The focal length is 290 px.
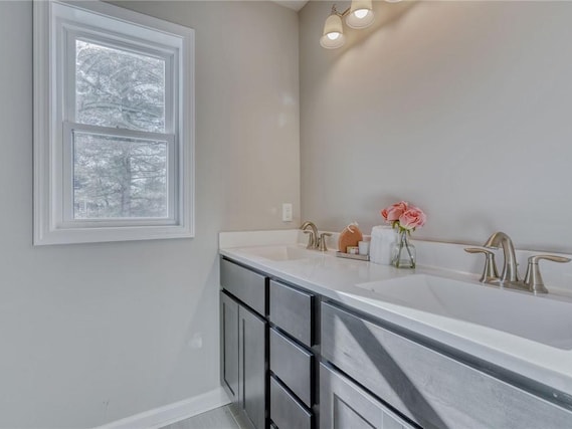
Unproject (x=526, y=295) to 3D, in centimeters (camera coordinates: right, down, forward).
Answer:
(69, 23, 86)

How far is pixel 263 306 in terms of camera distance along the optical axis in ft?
4.17

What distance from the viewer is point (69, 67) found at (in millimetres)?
1473

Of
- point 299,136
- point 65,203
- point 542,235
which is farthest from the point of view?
point 299,136

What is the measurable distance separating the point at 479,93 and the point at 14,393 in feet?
7.65

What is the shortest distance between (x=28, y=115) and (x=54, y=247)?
0.62 meters

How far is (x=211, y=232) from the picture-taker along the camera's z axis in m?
1.77

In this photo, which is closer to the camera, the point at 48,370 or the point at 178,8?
the point at 48,370

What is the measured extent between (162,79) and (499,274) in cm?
192

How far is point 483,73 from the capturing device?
111 centimetres

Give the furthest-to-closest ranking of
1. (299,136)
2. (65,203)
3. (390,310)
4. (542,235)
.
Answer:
(299,136) > (65,203) > (542,235) > (390,310)

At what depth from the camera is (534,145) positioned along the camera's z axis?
0.99 m

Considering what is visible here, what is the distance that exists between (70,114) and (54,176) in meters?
0.34

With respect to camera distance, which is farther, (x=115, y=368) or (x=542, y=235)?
(x=115, y=368)

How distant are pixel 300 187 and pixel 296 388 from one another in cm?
134

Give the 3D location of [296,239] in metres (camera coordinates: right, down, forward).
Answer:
(0.07, 0.18, 2.09)

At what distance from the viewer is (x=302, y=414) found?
1.03m

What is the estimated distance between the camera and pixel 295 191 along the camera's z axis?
2.10 metres

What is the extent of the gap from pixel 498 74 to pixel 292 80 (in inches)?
52.7

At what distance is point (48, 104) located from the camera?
4.36ft

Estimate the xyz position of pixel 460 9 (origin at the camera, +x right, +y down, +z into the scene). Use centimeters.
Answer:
(68, -80, 117)

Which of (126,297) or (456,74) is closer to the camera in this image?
(456,74)

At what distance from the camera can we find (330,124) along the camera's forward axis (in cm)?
185
